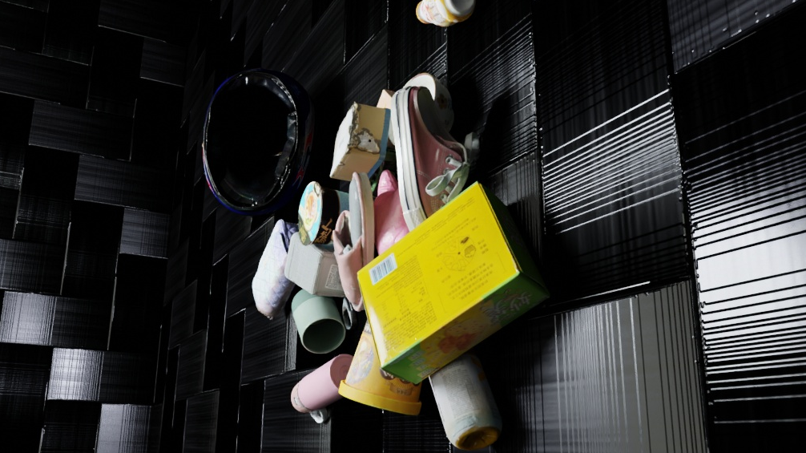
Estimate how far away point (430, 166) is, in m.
0.94
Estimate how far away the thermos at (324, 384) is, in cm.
129.3
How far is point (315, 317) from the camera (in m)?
1.31
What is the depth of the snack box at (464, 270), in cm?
89.5
